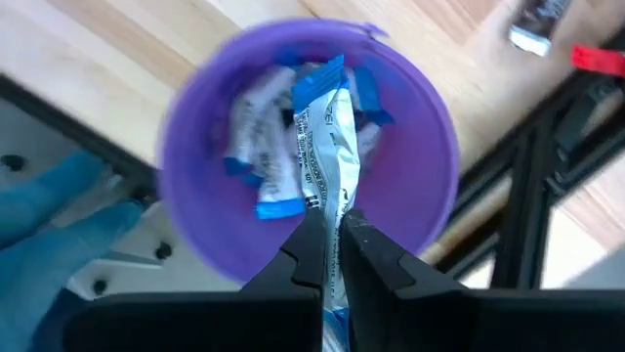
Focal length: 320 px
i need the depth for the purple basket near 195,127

0.164 m

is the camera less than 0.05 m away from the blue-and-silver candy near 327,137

nope

